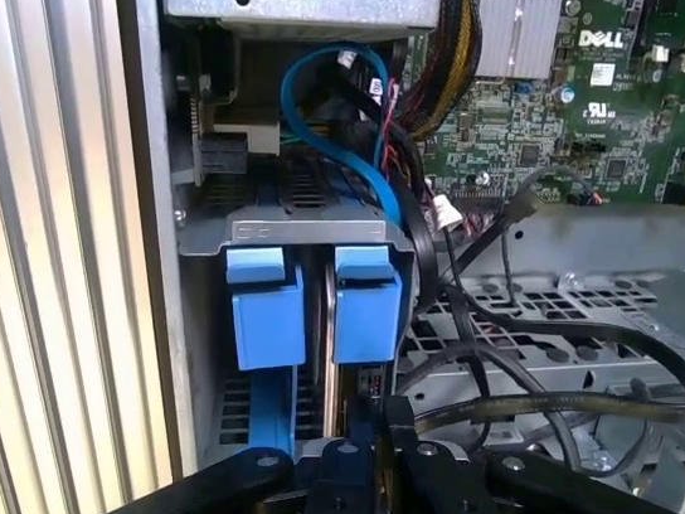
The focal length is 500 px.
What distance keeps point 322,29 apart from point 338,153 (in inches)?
2.70

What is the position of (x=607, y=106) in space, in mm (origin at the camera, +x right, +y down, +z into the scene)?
(151, -86, 284)

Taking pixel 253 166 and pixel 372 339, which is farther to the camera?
pixel 253 166

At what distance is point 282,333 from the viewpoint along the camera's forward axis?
0.15m

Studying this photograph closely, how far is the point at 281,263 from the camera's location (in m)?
0.14

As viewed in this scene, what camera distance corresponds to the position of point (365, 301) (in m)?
0.15

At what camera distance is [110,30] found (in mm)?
252

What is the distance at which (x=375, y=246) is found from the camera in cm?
14.7

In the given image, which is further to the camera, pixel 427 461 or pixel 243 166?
pixel 243 166

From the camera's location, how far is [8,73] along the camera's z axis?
25.0 cm

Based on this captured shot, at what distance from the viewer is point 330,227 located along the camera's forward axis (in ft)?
0.47

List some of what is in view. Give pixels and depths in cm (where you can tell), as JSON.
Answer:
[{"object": "disk", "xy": [369, 305], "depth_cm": 15.2}, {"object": "blue cable", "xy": [363, 169]}]

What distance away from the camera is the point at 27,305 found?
293 millimetres

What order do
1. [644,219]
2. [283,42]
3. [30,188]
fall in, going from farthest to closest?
[644,219] → [30,188] → [283,42]

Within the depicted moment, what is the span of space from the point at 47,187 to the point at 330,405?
0.21 metres

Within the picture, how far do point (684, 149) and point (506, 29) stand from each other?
0.466 feet

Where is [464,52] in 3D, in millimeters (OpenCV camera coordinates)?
(46, -77, 189)

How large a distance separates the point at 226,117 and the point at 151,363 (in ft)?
0.67
